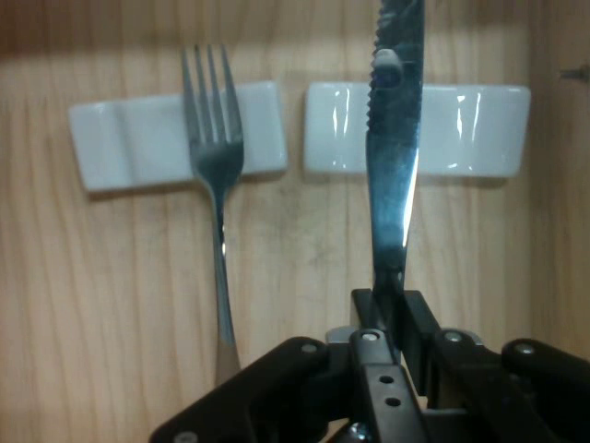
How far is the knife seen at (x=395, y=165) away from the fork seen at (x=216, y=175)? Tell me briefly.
Around 13.3 centimetres, point to point.

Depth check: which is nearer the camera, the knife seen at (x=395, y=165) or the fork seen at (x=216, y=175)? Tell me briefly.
Going with the knife.

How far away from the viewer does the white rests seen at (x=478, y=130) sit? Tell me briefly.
About 27.9 centimetres from the camera.

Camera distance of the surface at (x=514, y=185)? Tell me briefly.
Roughly 29.8 centimetres.

